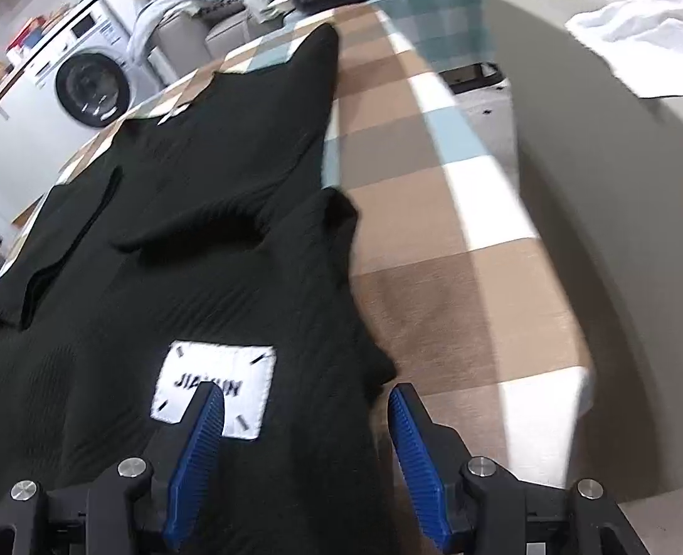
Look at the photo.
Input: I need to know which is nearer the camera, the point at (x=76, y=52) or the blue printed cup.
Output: no blue printed cup visible
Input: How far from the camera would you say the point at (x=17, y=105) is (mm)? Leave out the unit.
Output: 1682
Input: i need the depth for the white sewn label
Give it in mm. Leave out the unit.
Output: 151
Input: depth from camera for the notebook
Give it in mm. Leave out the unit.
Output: notebook not found
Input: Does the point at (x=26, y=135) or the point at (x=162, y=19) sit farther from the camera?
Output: point at (x=26, y=135)
